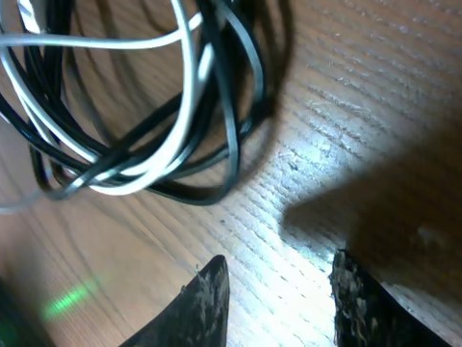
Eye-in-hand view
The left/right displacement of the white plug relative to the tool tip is 4 in left.
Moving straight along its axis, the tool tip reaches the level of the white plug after 3 in.
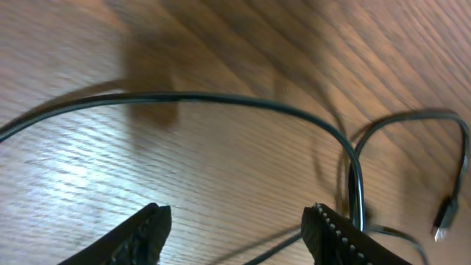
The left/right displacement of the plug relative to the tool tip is 8 in right.
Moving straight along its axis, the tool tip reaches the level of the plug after 4 in.
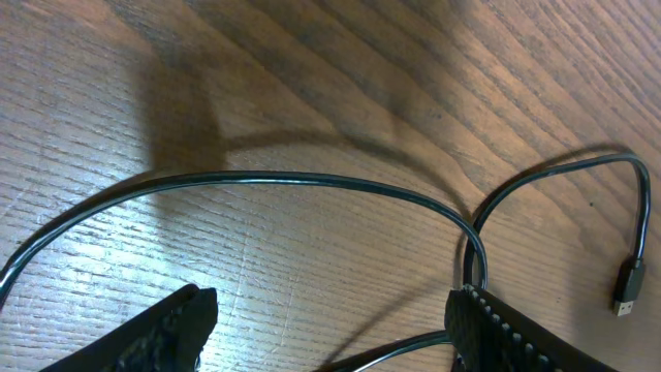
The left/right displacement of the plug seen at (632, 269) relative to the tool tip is 8 in right.
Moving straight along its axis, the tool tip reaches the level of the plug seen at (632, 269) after 4 in.
